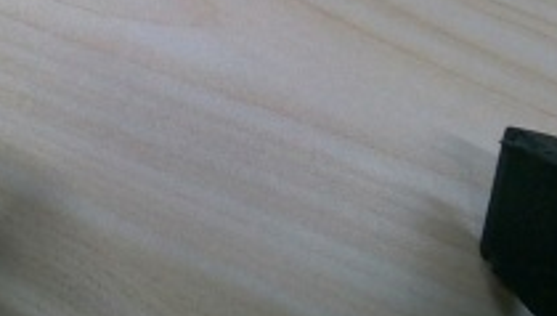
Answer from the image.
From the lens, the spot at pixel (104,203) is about 99 mm away.
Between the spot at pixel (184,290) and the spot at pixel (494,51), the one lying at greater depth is the spot at pixel (494,51).
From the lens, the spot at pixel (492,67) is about 125 mm away.
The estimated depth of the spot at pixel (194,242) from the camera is 100 mm.
